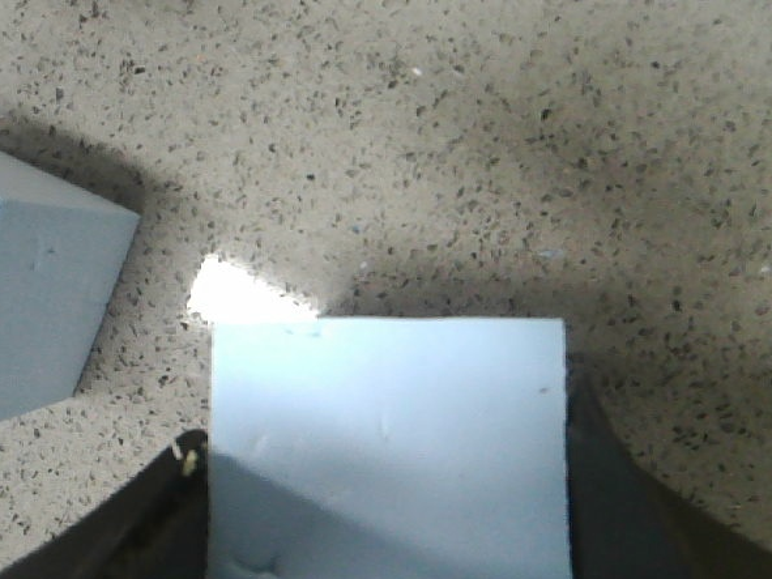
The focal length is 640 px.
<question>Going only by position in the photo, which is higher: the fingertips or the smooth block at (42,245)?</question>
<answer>The smooth block at (42,245)</answer>
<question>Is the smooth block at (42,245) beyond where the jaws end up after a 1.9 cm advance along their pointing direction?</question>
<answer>Yes</answer>
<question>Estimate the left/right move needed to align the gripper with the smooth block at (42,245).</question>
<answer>Left by 8.0 cm</answer>
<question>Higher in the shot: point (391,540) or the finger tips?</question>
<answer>The finger tips</answer>
